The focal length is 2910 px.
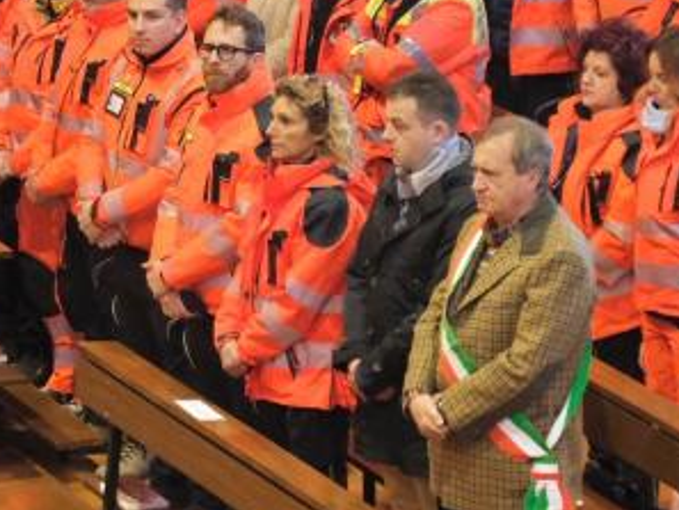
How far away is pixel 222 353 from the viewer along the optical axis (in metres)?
8.50

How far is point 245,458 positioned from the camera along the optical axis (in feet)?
26.5

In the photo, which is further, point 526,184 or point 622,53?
point 622,53

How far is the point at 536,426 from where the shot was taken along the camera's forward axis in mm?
7405

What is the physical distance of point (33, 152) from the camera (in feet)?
33.3

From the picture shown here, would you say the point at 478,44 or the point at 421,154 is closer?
the point at 421,154

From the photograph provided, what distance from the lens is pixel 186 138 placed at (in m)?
9.19

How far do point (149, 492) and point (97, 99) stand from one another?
1346 mm

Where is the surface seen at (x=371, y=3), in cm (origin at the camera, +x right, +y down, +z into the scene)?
(11, -87, 1011)

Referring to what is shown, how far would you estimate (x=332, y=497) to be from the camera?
25.5 ft

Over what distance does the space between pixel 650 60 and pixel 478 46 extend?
1402 millimetres

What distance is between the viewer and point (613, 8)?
11.1 metres

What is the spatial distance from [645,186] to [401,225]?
1088 millimetres

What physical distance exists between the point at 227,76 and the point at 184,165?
307mm

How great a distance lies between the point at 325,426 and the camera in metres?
8.50

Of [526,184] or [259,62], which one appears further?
[259,62]

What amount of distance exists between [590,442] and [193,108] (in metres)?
1.69

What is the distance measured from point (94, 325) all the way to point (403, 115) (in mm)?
2530

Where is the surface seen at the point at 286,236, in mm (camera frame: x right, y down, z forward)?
(-150, -52, 8317)

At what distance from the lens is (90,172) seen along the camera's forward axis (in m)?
9.68

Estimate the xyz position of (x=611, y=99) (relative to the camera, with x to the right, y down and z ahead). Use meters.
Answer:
(0.84, -0.48, 8.94)
